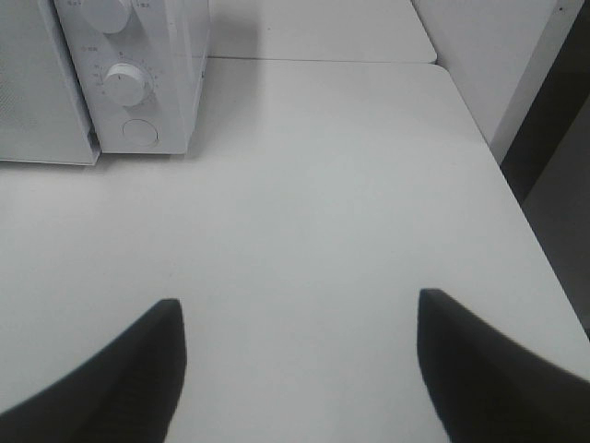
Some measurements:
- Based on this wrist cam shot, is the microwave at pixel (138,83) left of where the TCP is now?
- Yes
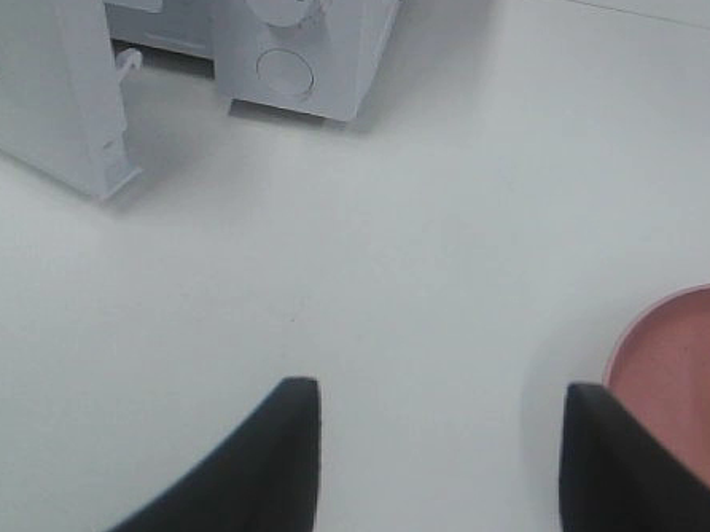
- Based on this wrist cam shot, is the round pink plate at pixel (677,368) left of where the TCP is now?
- No
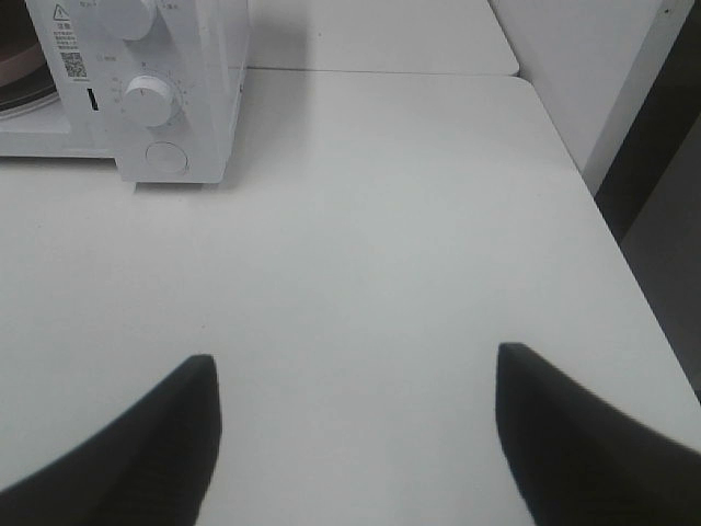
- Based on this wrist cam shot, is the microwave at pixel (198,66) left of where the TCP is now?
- Yes
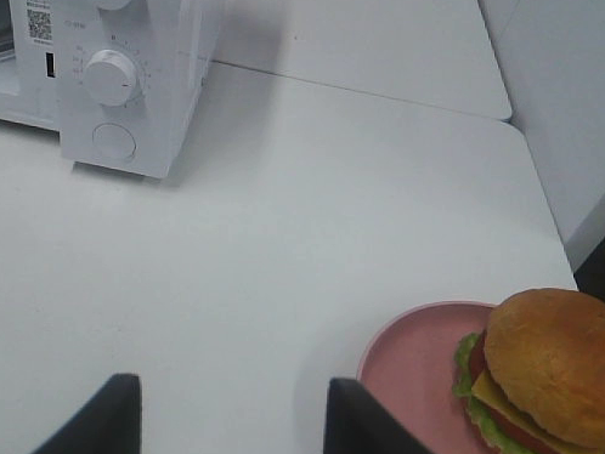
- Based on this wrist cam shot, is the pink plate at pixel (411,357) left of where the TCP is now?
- No
